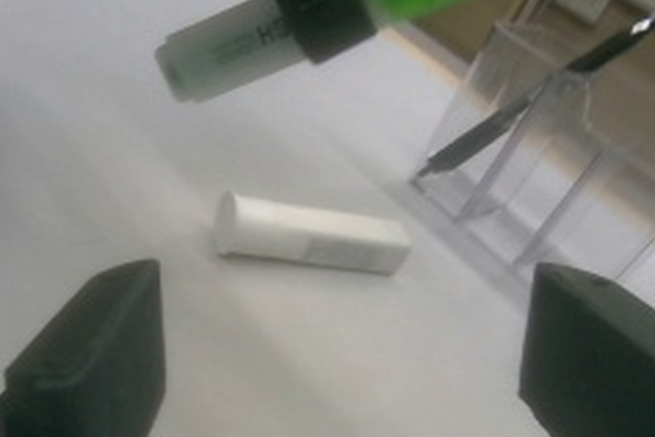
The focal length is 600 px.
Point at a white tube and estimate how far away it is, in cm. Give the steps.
Pixel: (310, 233)
Endpoints: (307, 264), (317, 207)
Size in the image = √((317 - 307)² + (264 - 207)²) = 58 px
Physical size ≈ 2.5 cm
Distance from the camera = focal length × physical size / size in the image = 600 × 2.5 / 58 = 25.9 cm
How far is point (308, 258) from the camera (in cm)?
26.5
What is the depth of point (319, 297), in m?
0.259
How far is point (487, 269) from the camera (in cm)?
32.6
